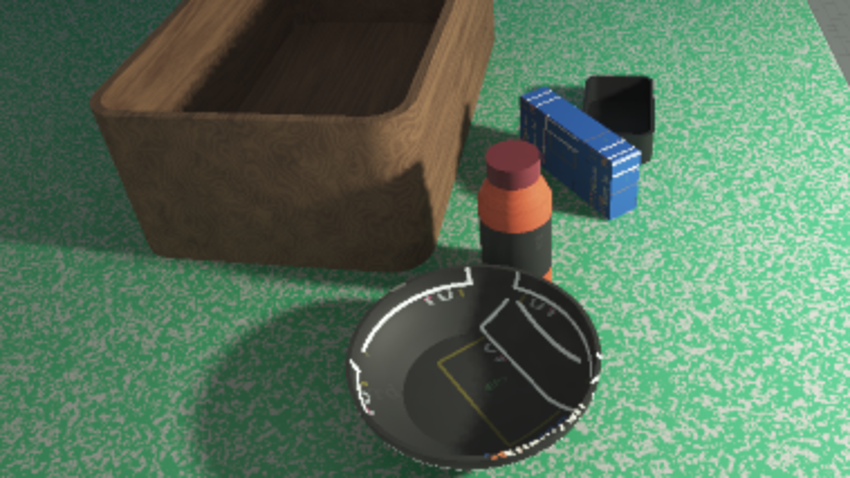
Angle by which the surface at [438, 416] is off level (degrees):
0 deg
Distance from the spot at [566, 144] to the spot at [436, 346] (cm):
17.7 centimetres
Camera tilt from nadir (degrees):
49 deg
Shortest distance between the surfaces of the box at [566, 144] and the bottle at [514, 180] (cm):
6.0 centimetres
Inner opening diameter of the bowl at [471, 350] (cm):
12.6 centimetres
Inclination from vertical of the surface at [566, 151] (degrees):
0 deg
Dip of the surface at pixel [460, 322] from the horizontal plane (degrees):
32 deg
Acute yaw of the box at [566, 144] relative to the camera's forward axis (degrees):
24 deg
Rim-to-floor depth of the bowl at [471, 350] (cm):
2.9 centimetres
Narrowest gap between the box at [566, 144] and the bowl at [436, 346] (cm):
10.2 centimetres
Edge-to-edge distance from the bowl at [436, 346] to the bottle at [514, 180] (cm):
0.7 centimetres
